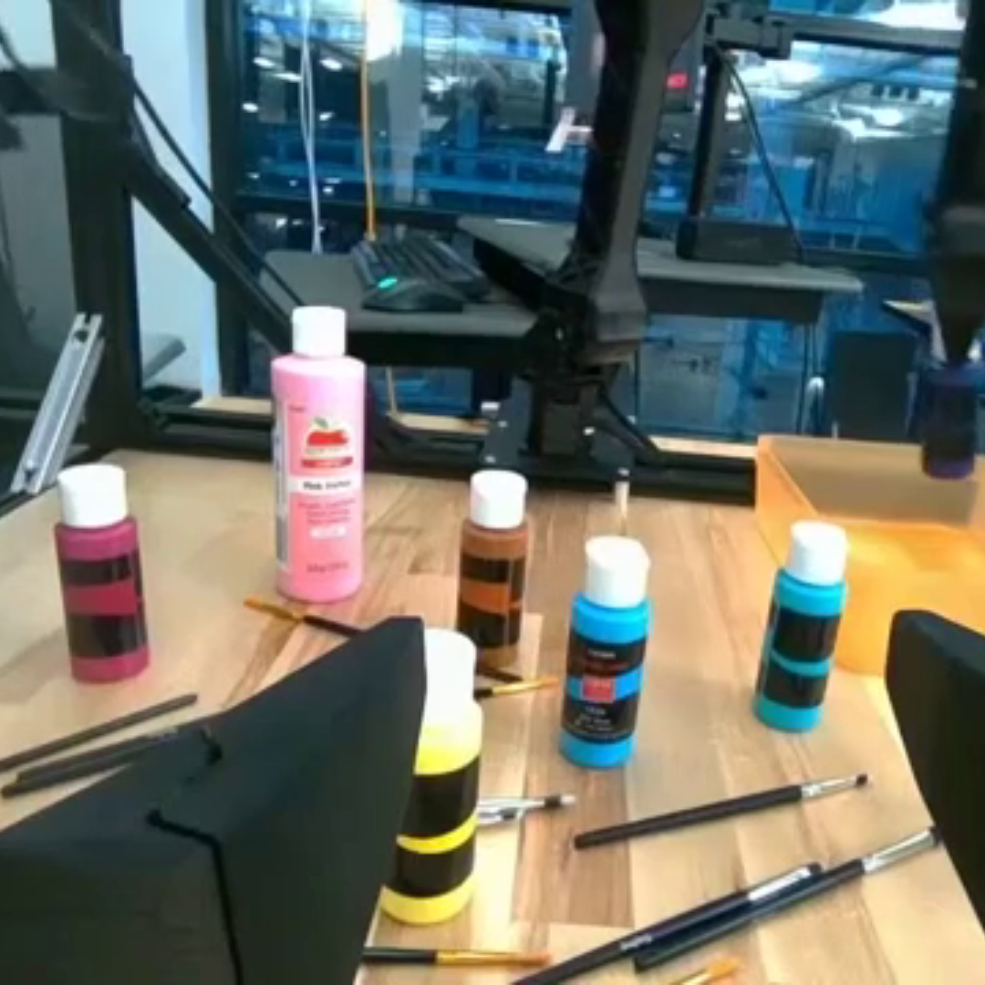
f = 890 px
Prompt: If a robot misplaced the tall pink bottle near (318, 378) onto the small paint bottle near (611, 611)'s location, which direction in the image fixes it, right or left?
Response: left

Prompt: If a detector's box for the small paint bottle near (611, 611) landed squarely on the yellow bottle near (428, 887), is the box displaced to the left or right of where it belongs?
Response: left

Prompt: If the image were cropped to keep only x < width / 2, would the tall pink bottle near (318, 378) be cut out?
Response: no

